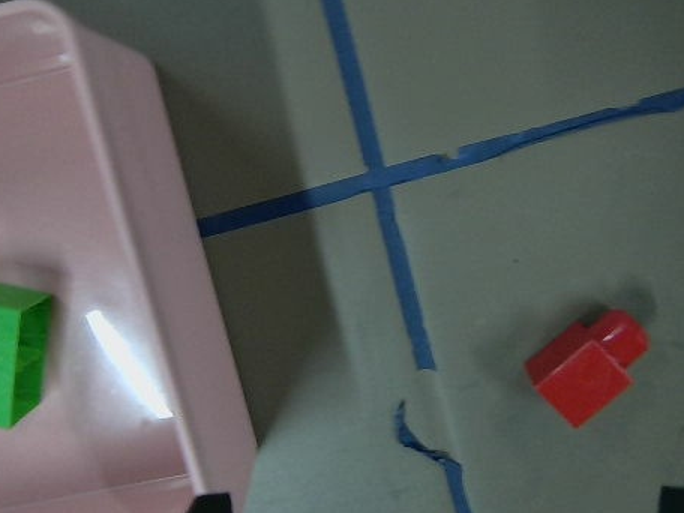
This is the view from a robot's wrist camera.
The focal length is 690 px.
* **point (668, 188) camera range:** 0.334 m
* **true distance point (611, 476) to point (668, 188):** 0.159 m
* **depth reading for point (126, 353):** 0.376 m
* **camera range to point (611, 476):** 0.370 m
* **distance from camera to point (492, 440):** 0.371 m
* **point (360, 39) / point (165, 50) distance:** 0.094 m
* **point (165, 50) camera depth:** 0.342 m
